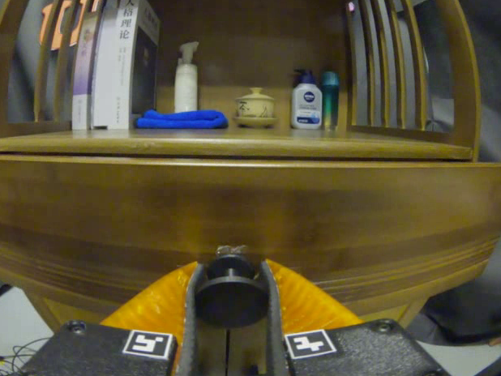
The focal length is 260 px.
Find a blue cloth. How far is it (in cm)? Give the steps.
Pixel: (194, 119)
Edge pixels: (138, 119), (226, 119)
Size in pixels = 226 - 138 = 88 px
Physical size ~ 13.8 cm
Distance = focal length * physical size / size in pixels = 260 * 13.8 / 88 = 40.8 cm
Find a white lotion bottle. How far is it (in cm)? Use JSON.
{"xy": [186, 83], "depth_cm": 47.2}
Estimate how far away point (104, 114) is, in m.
0.36
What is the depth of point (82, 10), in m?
0.33
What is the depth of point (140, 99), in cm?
41.5
